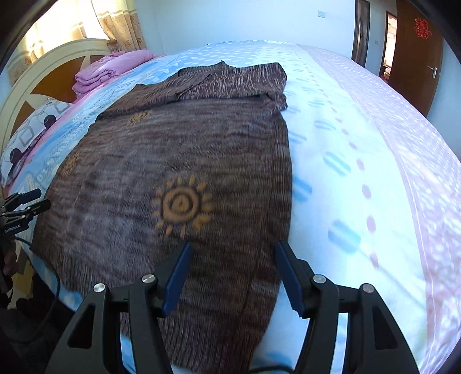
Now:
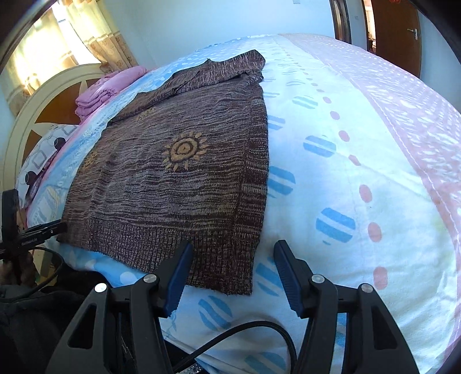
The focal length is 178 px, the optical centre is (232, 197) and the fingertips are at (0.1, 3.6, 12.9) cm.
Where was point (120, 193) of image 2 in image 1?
[99, 237]
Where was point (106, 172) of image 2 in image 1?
[84, 197]
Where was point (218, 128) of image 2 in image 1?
[228, 182]
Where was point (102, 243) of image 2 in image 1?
[80, 286]
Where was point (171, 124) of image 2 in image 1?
[166, 150]
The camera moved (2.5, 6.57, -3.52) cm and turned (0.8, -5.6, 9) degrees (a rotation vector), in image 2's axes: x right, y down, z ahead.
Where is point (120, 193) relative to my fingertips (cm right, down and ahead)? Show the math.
In image 1: (99, 237)
Lens distortion: too large to triangulate
Depth by eye ≈ 18.3 cm
Right of the camera ≈ -13.5 cm
Down from the camera ≈ -0.5 cm
Offset = (right, down, depth) - fingertips = (-13.5, -0.5, 18.3) - (0.1, 3.6, 12.9) = (-13.6, -4.1, 5.4) cm
Is that point where the fingertips would close? no
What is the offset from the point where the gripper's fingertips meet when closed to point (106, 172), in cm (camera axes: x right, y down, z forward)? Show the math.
In image 1: (84, 197)
Lens distortion: too large to triangulate
Depth by eye ≈ 20.8 cm
Right of the camera ≈ -18.4 cm
Down from the camera ≈ -3.6 cm
Offset = (right, down, depth) - fingertips = (-18.4, -3.6, 20.8) - (0.1, 3.6, 12.9) = (-18.5, -7.2, 7.9) cm
Is that point where the fingertips would close? no
